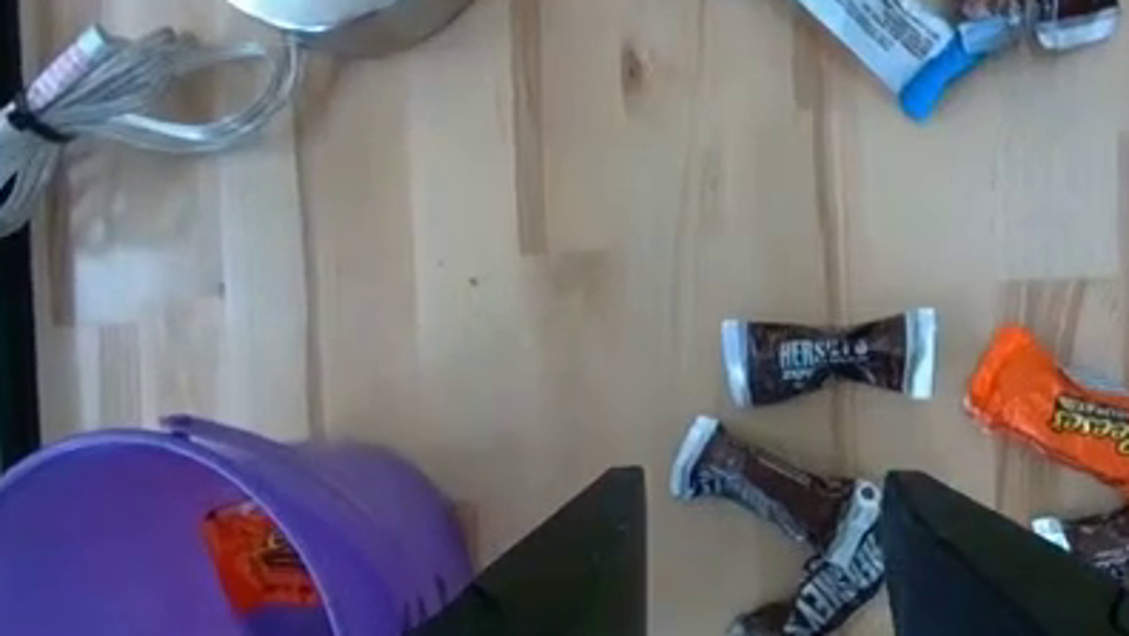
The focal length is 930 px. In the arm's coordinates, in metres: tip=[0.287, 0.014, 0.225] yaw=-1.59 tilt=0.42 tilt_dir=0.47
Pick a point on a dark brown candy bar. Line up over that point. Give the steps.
Dark brown candy bar: pixel (728, 469)
Going straight down, the gripper lands at: (844, 411)
Offset right in the picture: about -0.041 m
Offset up in the picture: about -0.021 m
Picture right, in the arm's axes = (cos(yaw), sin(yaw)) = (cos(-1.59), sin(-1.59)) = (-0.019, -1.000)
Picture up, in the arm's axes = (-sin(yaw), cos(yaw)) = (1.000, -0.019)
Move = offset right * picture right + offset up * picture up = -0.041 * (-0.019, -1.000) + (-0.021) * (1.000, -0.019) = (-0.020, 0.041) m
New position = tip + move = (0.287, 0.014) + (-0.020, 0.041) = (0.267, 0.055) m
Distance to move = sqrt((-0.020)^2 + 0.041^2) = 0.046 m
Already lined up (within 0.02 m)? 0.046 >= 0.02, so no
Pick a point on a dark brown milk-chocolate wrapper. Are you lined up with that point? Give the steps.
Dark brown milk-chocolate wrapper: pixel (785, 357)
Going straight down, the gripper lands at: (844, 411)
Offset right in the picture: about -0.019 m
Offset up in the picture: about 0.020 m
Picture right, in the arm's axes = (cos(yaw), sin(yaw)) = (cos(-1.59), sin(-1.59)) = (-0.019, -1.000)
Picture up, in the arm's axes = (-sin(yaw), cos(yaw)) = (1.000, -0.019)
Move = offset right * picture right + offset up * picture up = -0.019 * (-0.019, -1.000) + 0.020 * (1.000, -0.019) = (0.020, 0.019) m
New position = tip + move = (0.287, 0.014) + (0.020, 0.019) = (0.307, 0.033) m
Distance to move = sqrt(0.020^2 + 0.019^2) = 0.028 m
Lined up (within 0.02 m)? 0.028 >= 0.02, so no
